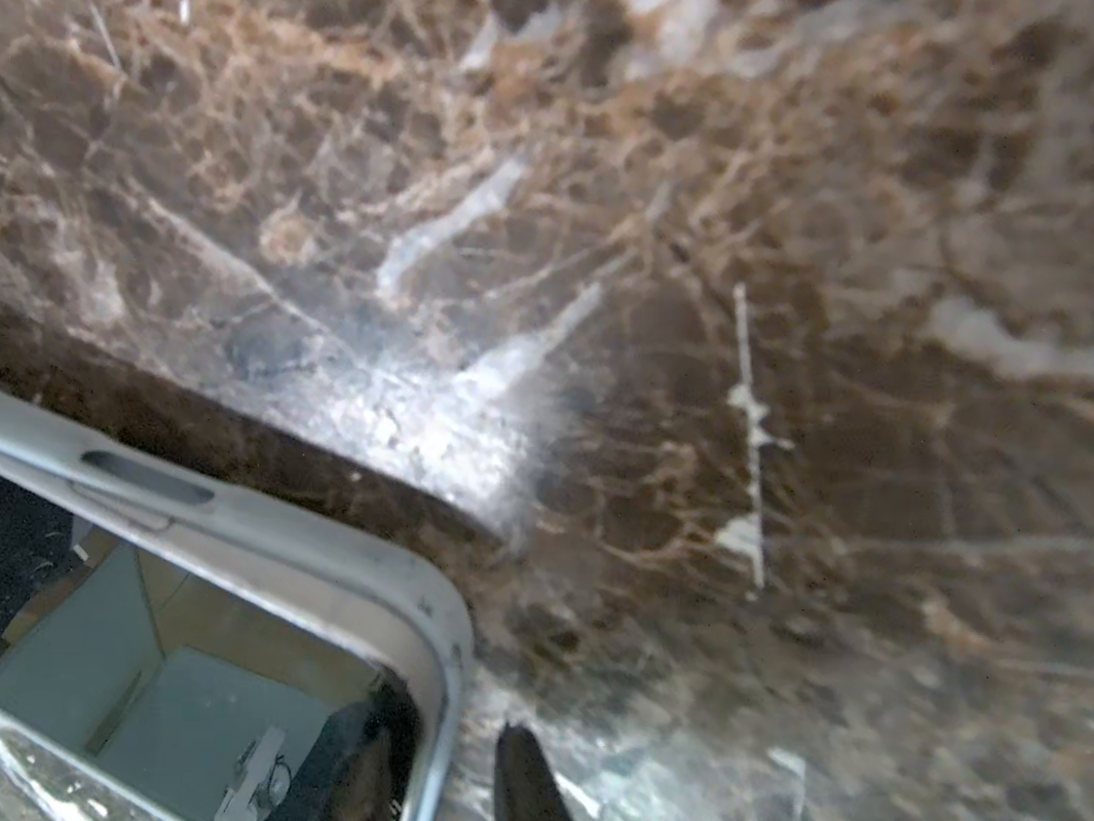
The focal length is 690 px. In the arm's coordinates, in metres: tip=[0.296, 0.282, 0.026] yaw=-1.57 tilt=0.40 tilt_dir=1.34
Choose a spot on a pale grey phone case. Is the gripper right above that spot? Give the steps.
Pale grey phone case: at (206, 500)
Spot straight below the gripper: (443, 756)
Gap right in the image ≈ -0.037 m
Gap up in the image ≈ 0.029 m
Image right, in the arm's axes = (cos(yaw), sin(yaw)) = (cos(-1.57), sin(-1.57)) = (0.001, -1.000)
Image up, in the arm's axes = (-sin(yaw), cos(yaw)) = (1.000, 0.001)
Move = gap right × image right + gap up × image up = -0.037 × (0.001, -1.000) + 0.029 × (1.000, 0.001) = (0.029, 0.037) m
Target = tip + move = (0.296, 0.282) + (0.029, 0.037) = (0.325, 0.319) m
Length of the move = √(0.029² + 0.037²) = 0.047 m
Lined up (within 0.02 m)? 0.047 ≥ 0.02, so no
